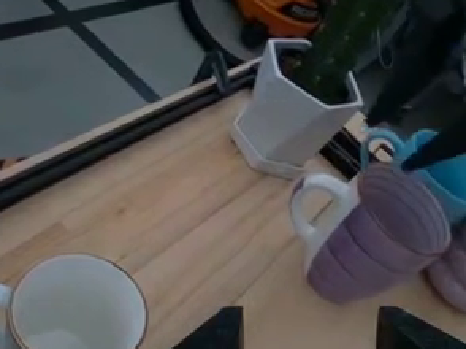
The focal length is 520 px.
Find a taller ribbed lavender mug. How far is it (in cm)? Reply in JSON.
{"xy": [378, 237], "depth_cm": 35.9}
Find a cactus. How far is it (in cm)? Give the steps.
Position in the image: (366, 2)
Edges: (328, 9), (373, 36)
Apparent size = √((373 − 328)² + (36 − 9)²) = 52 px
Real size ≈ 6.1 cm
Depth = focal length × real size / apparent size = 520 × 6.1 / 52 = 61.0 cm
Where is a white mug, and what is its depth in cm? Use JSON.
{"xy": [70, 333], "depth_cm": 34.7}
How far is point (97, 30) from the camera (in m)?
2.15
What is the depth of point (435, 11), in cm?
30.1
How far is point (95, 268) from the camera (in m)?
0.38
